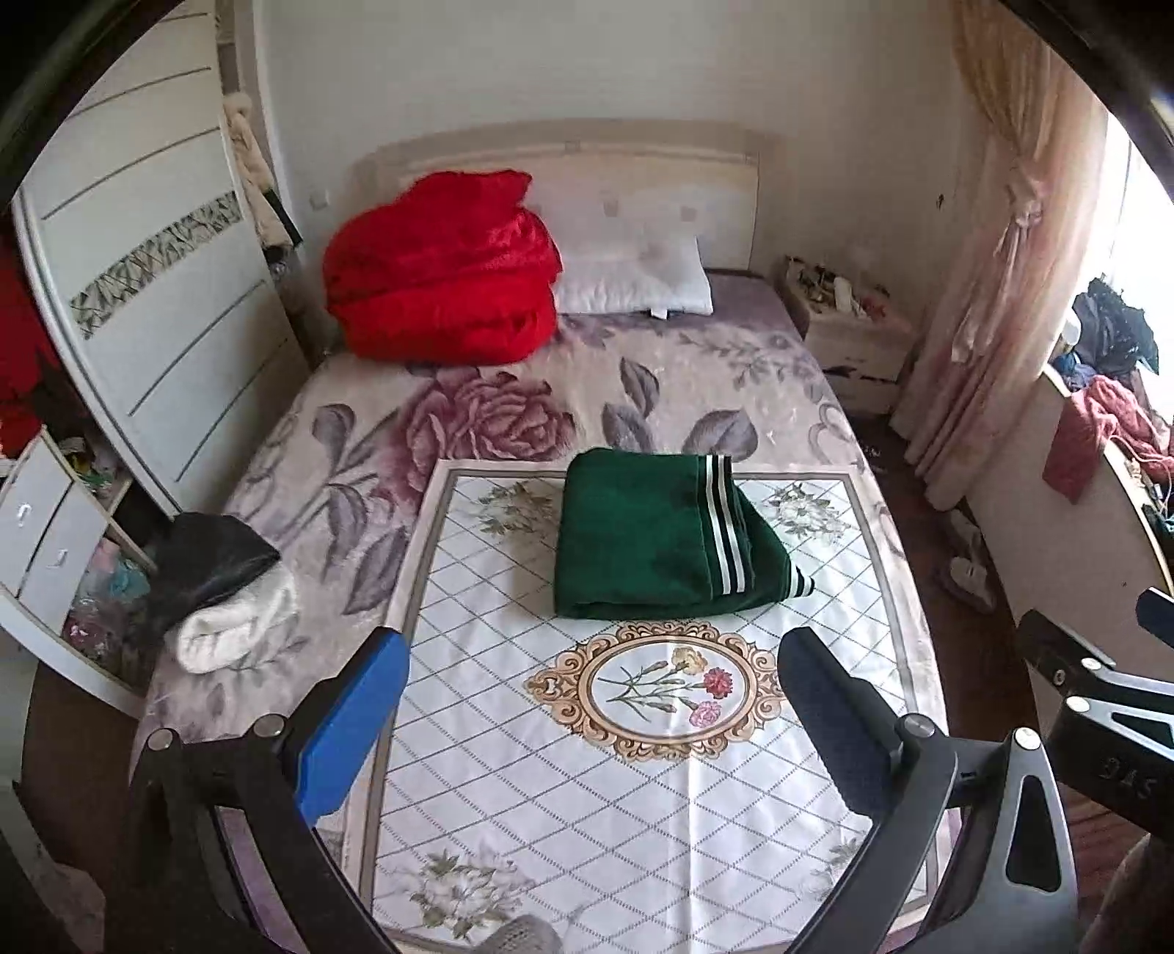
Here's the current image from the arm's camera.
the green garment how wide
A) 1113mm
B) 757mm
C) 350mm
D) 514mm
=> C
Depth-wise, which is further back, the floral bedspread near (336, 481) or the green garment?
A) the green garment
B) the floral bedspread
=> B
